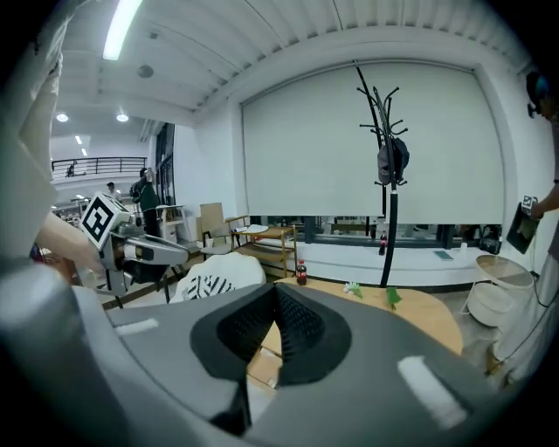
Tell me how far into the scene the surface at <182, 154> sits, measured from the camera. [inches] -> 99.7 inches
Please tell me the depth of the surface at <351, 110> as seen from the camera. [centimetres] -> 105.3 centimetres
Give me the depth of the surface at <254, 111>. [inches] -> 64.5 inches
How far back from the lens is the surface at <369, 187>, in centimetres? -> 113.4 centimetres
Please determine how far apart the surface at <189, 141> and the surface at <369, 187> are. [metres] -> 3.314 metres
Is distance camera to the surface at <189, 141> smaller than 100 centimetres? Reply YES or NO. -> NO
